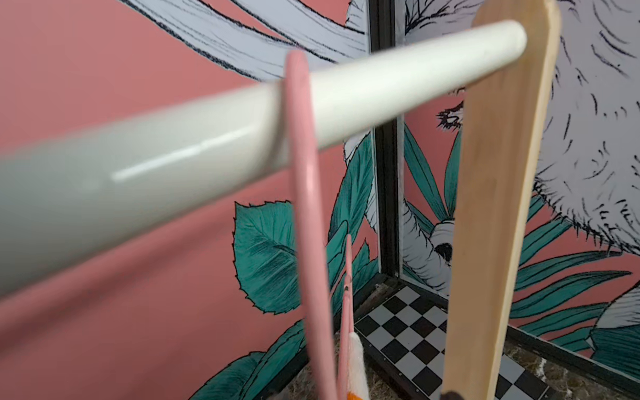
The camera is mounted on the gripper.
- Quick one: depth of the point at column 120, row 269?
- ~379 millimeters
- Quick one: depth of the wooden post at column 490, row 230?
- ~141 millimeters
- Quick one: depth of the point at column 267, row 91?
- ~53 millimeters
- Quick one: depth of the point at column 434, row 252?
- ~684 millimeters
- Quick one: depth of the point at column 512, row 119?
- ~120 millimeters
